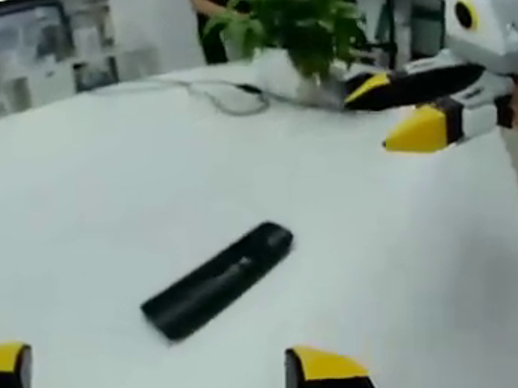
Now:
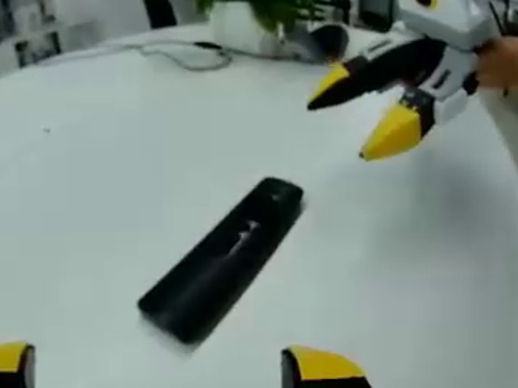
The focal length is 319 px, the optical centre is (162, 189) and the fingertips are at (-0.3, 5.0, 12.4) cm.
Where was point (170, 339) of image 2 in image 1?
[163, 337]
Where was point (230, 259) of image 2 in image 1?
[219, 283]
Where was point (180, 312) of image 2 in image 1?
[175, 318]
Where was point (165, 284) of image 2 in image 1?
[166, 295]
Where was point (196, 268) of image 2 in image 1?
[193, 286]
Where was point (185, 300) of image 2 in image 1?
[181, 309]
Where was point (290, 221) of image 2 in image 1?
[279, 258]
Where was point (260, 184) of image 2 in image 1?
[260, 226]
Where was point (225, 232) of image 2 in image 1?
[221, 262]
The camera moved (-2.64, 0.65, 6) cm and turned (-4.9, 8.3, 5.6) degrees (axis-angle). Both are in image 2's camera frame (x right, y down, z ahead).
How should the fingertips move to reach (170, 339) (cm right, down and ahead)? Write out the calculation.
In image 1: (163, 337)
Lens distortion: significant, but it mostly cancels in the depth
Corrected for the turn = (163, 337) rotated by (4.9, -8.3, -5.6) degrees = (130, 307)
Shift in x = 130 - 170 = -40 px
Pixels from centre = 130 - 162 = -32 px
Depth = (focal length · move right - pixels from centre · move ahead) / shift = (319 · (-2.64) - (-32) · 6) / (-40) = (-842.16 - (-192)) / (-40) = -650.16 / (-40) = 16.3 cm
Right of the camera ≈ 0.4 cm
Down from the camera ≈ 8.3 cm
From the fingertips = (right, down, depth) - fingertips = (0.4, 8.3, 16.3) - (-0.3, 5.0, 12.4) = (0.7, 3.3, 3.9) cm
Between the fingers? no
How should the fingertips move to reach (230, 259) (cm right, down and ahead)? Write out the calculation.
In image 1: (219, 283)
Lens distortion: small
Corrected for the turn = (219, 283) rotated by (4.9, -8.3, -5.6) degrees = (179, 249)
Shift in x = 179 - 230 = -51 px
Pixels from centre = 179 - 162 = 17 px
Depth = (focal length · move right - pixels from centre · move ahead) / shift = (319 · (-2.64) - 17 · 6) / (-51) = (-842.16 - 102) / (-51) = -944.16 / (-51) = 18.5 cm
Right of the camera ≈ 4.1 cm
Down from the camera ≈ 4.2 cm
From the fingertips = (right, down, depth) - fingertips = (4.1, 4.2, 18.5) - (-0.3, 5.0, 12.4) = (4.4, -0.8, 6.1) cm
Between the fingers? no
